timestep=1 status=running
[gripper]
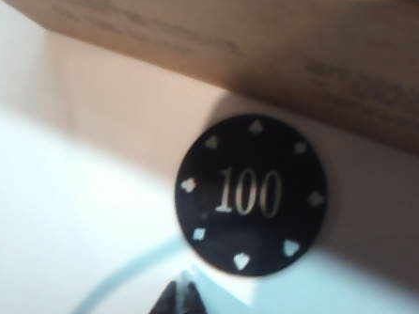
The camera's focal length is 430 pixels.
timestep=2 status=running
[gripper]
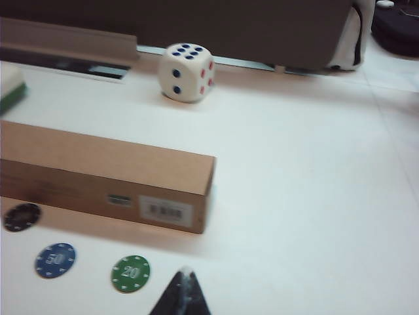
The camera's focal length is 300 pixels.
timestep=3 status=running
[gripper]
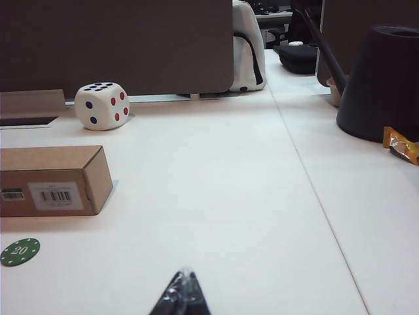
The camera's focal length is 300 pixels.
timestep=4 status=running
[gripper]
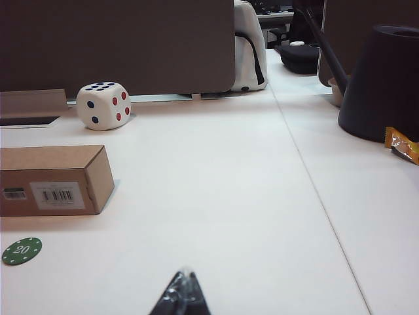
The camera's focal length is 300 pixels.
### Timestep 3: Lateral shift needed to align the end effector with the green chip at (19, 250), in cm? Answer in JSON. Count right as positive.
{"right_cm": -20.4}

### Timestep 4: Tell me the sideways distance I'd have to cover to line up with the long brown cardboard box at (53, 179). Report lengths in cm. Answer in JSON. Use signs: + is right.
{"right_cm": -18.4}

